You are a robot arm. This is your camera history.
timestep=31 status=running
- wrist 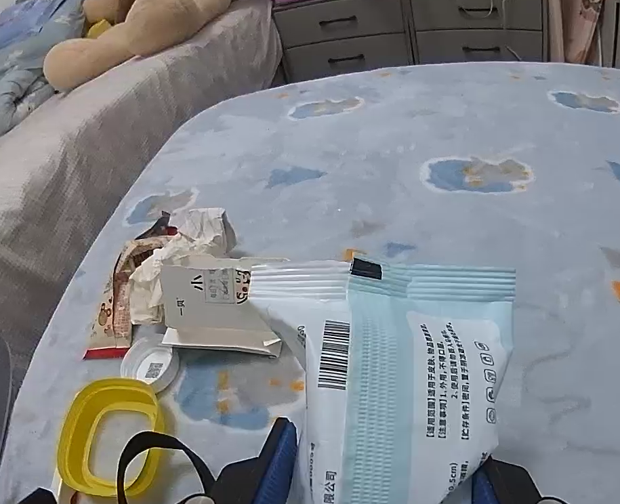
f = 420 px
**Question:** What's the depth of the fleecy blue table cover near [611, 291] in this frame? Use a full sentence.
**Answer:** The distance between the lens and the fleecy blue table cover near [611, 291] is 7.6 in.

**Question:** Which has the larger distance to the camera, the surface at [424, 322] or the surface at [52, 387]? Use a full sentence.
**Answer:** Measured from the camera, the farther of the surface at [424, 322] and the surface at [52, 387] is the surface at [52, 387].

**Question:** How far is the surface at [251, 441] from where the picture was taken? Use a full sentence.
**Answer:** As far as I can tell, the surface at [251, 441] is 7.6 in from the camera.

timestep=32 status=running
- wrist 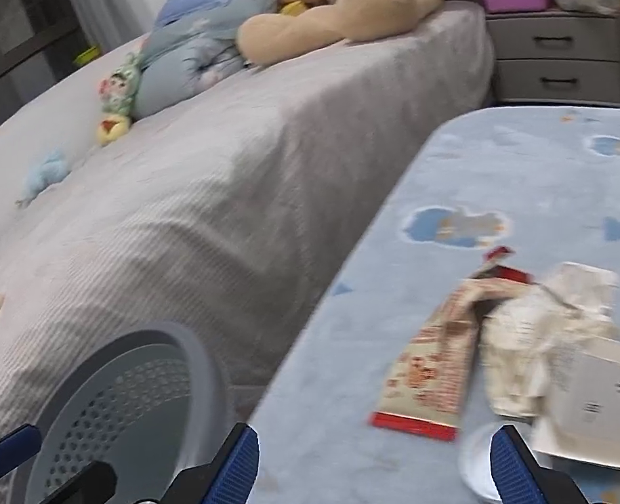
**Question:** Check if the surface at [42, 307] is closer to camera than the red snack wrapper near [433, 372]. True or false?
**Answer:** false

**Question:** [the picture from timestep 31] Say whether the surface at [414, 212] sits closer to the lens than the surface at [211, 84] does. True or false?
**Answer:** true

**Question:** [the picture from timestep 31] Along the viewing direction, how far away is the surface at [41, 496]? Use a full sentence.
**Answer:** The surface at [41, 496] is at a depth of 5.9 in.

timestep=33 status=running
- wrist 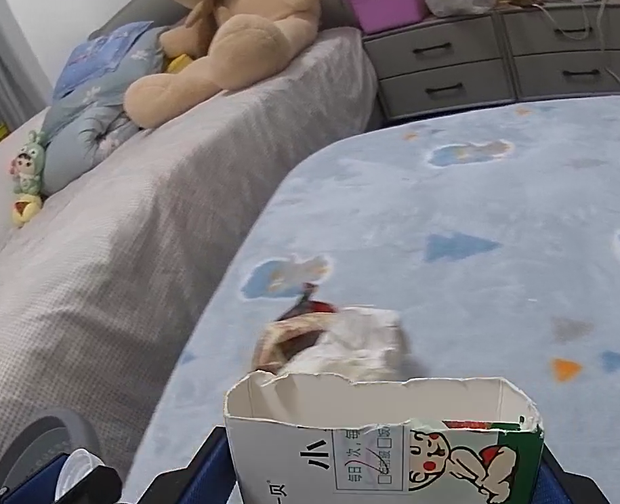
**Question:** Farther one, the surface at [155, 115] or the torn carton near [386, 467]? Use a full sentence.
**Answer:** Checking the surface at [155, 115] against the torn carton near [386, 467], the farther from the camera turns out to be the surface at [155, 115].

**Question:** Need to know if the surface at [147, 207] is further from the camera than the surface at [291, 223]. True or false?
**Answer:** true

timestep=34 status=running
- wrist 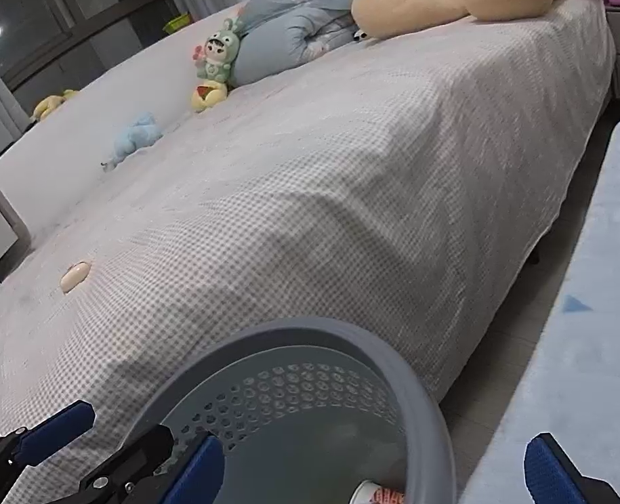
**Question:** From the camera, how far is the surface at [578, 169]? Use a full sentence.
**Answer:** Along the camera's viewing axis, the surface at [578, 169] is 39.2 in out.

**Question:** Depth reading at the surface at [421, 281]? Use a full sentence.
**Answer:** As far as I can tell, the surface at [421, 281] is 19.1 in from the camera.

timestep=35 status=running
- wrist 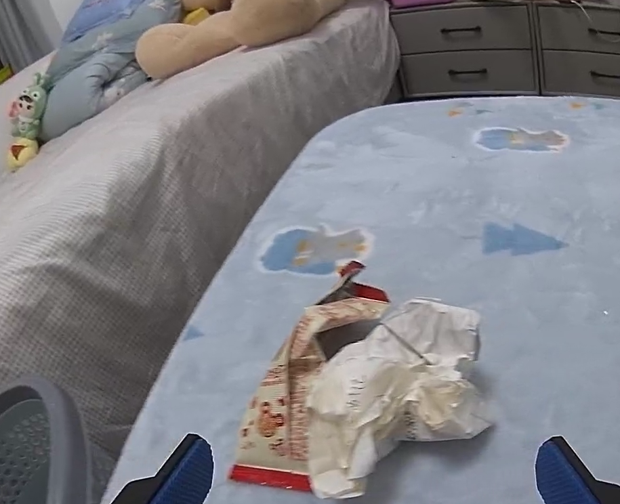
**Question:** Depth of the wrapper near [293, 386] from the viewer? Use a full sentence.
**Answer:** The picture puts the wrapper near [293, 386] at a depth of 7.3 in.

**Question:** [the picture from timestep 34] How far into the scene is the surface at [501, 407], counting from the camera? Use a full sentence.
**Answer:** The picture puts the surface at [501, 407] at a depth of 23.4 in.

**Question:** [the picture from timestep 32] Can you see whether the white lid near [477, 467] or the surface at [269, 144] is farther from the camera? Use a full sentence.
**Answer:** Comparing the surface at [269, 144] and the white lid near [477, 467], the more distant object is the surface at [269, 144].

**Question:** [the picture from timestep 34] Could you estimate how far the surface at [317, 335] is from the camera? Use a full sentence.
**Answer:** As far as I can tell, the surface at [317, 335] is 10.8 in from the camera.

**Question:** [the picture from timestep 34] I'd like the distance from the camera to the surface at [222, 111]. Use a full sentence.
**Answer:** The surface at [222, 111] appears at a camera distance of 45.7 in.

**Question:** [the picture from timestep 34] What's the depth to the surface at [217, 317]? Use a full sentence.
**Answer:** The surface at [217, 317] is at a depth of 13.6 in.

